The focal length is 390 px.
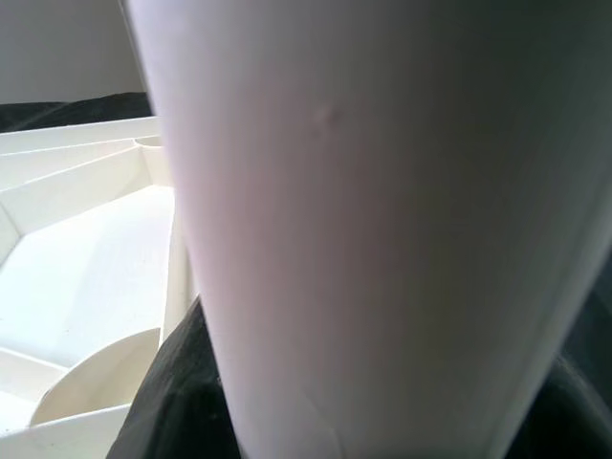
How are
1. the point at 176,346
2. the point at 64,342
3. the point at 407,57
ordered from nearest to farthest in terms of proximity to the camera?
the point at 407,57 < the point at 176,346 < the point at 64,342

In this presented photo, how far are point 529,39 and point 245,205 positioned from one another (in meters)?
0.037

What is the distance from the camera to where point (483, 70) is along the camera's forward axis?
39mm

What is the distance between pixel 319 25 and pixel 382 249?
2.6 cm

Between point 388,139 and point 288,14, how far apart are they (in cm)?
1.7

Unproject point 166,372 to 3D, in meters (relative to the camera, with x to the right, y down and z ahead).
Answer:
(-0.022, 0.023, 0.061)

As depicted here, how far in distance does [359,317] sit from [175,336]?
0.037 m

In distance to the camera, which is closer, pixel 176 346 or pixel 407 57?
pixel 407 57

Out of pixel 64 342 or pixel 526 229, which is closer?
pixel 526 229

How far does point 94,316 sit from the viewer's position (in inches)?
9.52

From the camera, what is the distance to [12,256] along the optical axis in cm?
29.3

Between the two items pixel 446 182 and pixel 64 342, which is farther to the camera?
pixel 64 342

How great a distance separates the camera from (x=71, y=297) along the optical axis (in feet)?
0.841

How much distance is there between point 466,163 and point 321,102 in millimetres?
17

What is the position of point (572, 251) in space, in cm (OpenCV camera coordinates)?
(4.2, 0.4, 6.0)

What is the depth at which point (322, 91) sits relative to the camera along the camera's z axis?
43 millimetres

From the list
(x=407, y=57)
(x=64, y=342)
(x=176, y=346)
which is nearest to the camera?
(x=407, y=57)

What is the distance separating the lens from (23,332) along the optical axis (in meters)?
0.232

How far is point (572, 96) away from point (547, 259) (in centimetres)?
2.3

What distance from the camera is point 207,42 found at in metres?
0.046

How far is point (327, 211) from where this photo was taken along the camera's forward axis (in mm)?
47

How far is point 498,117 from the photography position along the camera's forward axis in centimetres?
4.1

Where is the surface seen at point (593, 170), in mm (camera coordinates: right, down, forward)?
(37, -7, 50)
